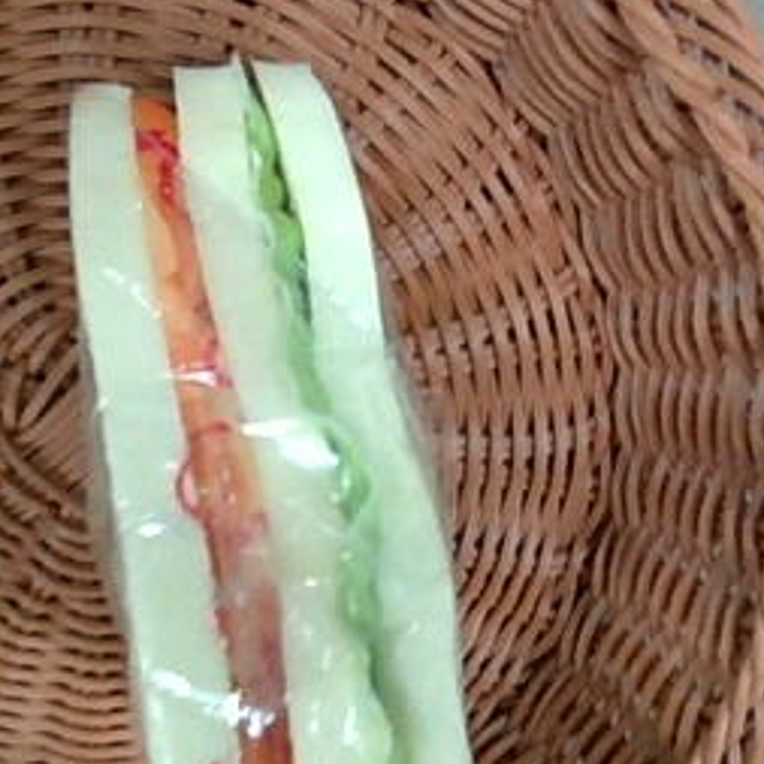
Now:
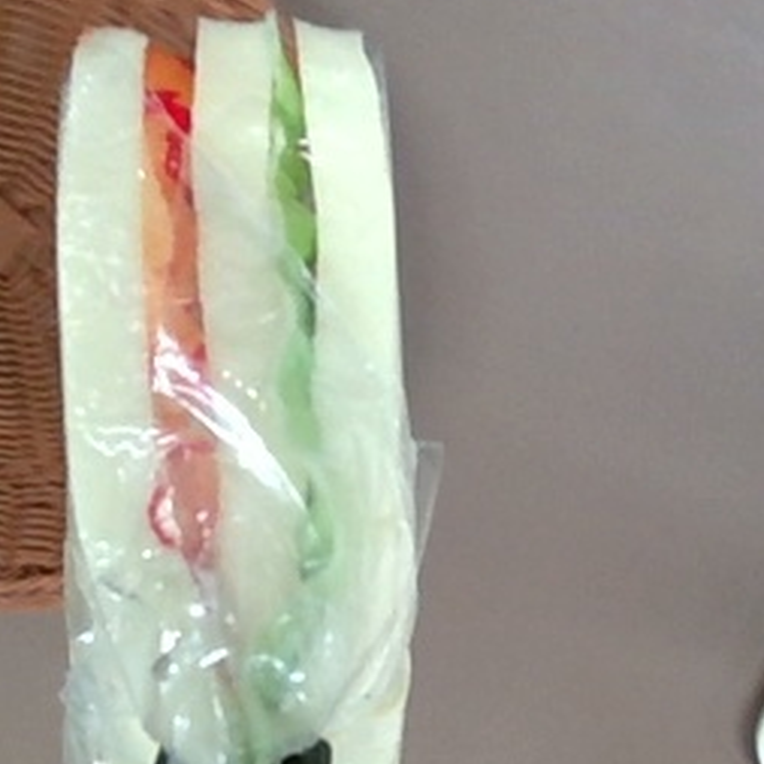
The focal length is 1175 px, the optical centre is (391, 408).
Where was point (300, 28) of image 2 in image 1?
moved
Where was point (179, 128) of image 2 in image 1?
moved
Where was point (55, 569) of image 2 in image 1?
out of view
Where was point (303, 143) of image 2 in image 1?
moved
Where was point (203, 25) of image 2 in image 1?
moved
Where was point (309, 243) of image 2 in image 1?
moved
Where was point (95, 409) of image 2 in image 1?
moved
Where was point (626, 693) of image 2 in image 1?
out of view
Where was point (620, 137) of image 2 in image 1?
out of view
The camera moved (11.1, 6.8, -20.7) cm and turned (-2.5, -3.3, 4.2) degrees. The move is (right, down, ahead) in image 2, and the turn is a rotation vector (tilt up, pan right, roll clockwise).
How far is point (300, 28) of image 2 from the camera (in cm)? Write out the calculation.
Same point in image 1: it moved, so can't triangulate
Depth by eye ≈ 19.6 cm
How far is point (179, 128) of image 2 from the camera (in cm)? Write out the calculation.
Same point in image 1: it moved, so can't triangulate
Depth by eye ≈ 18.2 cm
